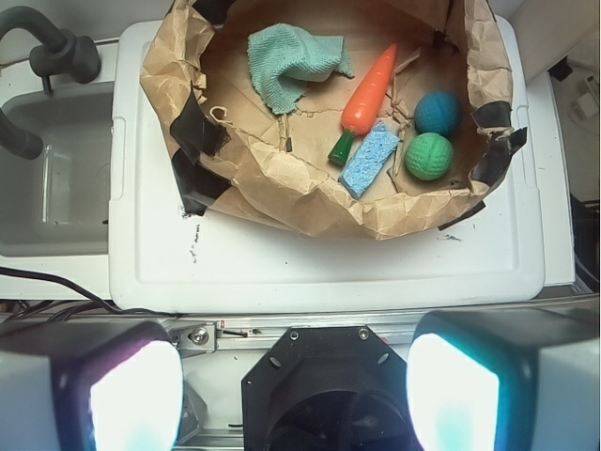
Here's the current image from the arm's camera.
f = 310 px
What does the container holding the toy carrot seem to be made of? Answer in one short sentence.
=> It seems to be made of brown paper.
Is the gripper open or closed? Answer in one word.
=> Open
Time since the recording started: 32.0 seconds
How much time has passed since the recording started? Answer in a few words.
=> 32.0 seconds
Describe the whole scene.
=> A crumpled brown container with black tape on its rim sits on a white surface and holds several colourful items, including a carrot, two balls, a cloth and a sponge. A grey sink with a dark faucet is on the left. Parts of the gripper show along the bottom of the view.
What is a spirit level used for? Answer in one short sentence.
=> It is used to check whether a surface is level or upright.
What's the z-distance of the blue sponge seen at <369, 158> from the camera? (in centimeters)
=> 27.8
